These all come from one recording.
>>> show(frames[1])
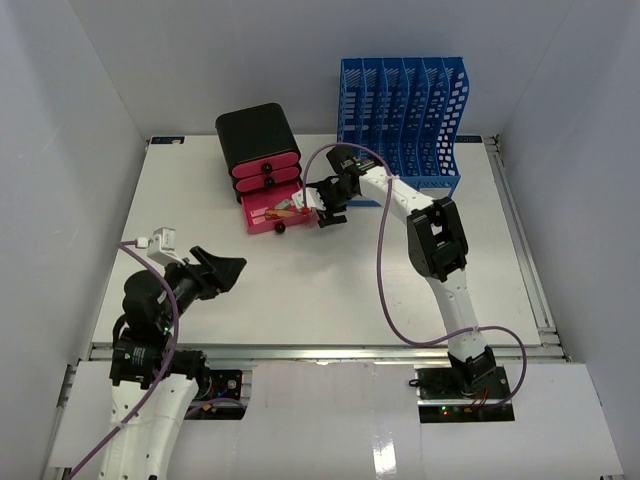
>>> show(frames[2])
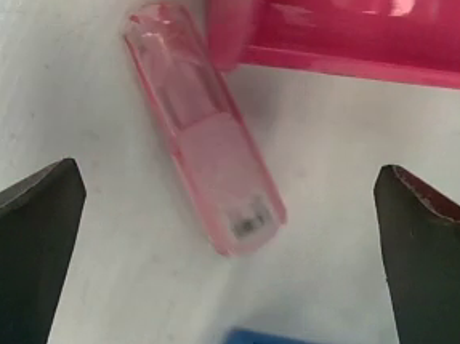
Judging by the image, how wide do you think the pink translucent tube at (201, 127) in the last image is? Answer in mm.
~24 mm
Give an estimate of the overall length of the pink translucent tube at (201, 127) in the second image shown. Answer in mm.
~84 mm
